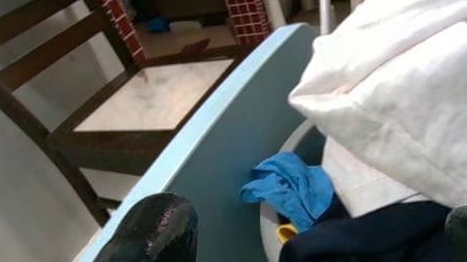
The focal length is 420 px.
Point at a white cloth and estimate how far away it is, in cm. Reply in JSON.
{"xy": [362, 187], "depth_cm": 21.7}
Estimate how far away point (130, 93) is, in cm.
100.3
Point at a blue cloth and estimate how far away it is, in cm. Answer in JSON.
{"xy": [296, 187], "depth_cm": 35.1}
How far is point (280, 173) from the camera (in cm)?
36.2
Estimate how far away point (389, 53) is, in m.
0.19
